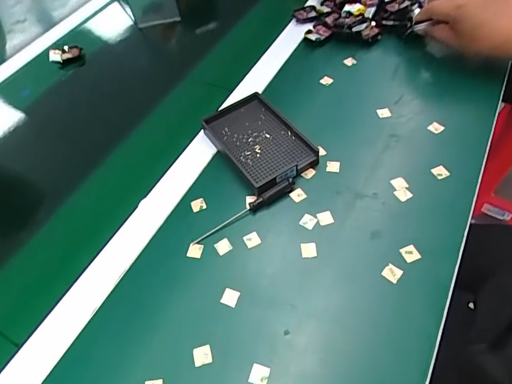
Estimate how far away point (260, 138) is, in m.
0.44
